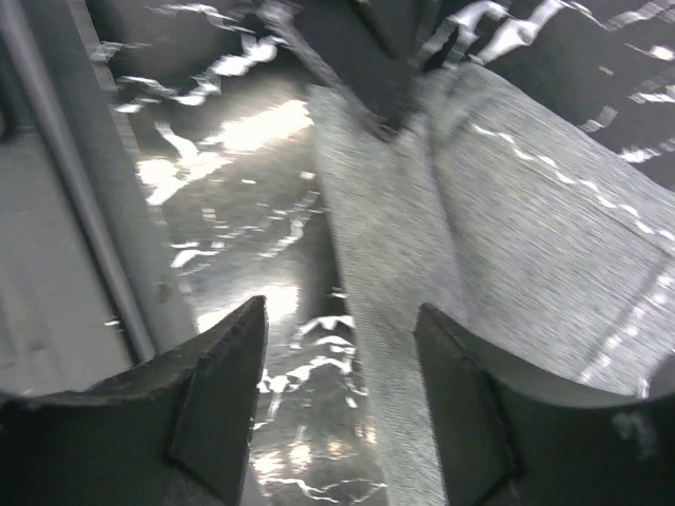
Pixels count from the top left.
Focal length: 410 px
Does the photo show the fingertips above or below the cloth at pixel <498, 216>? below
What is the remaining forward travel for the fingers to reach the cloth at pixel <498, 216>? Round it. ~7 cm
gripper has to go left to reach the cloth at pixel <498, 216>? no
